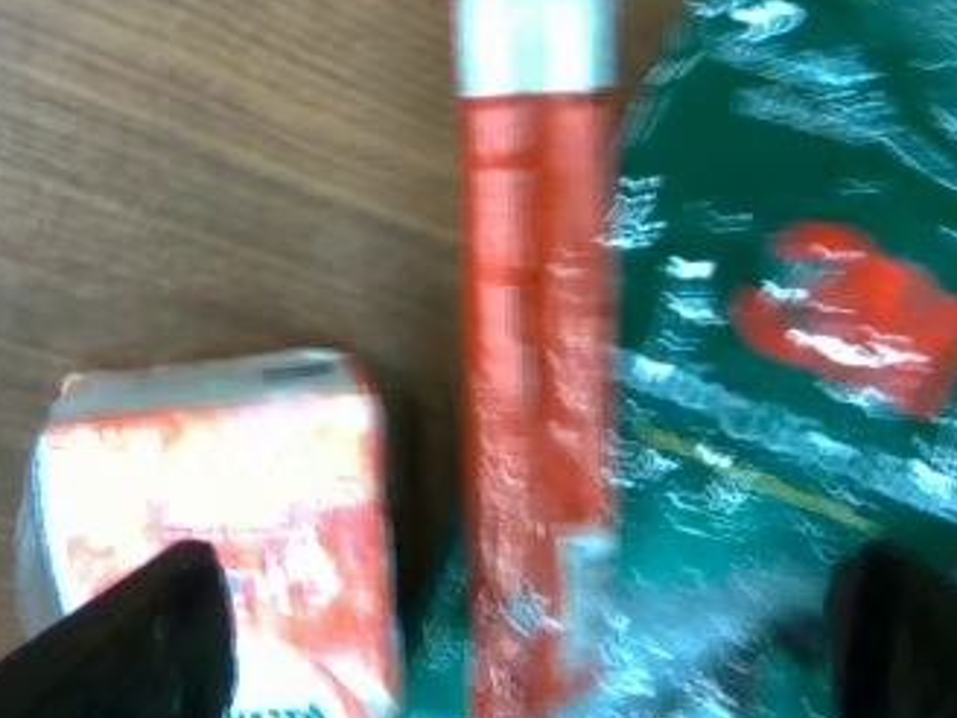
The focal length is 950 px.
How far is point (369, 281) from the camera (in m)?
0.181
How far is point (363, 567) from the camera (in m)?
0.168
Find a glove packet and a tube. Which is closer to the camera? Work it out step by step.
Glove packet: pixel (923, 284), depth ≈ 19.5 cm
Tube: pixel (529, 255), depth ≈ 16.4 cm
Depths: 16.4 < 19.5
Closer: tube
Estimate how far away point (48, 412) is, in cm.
17.2
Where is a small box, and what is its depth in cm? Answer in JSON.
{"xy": [208, 500], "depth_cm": 15.6}
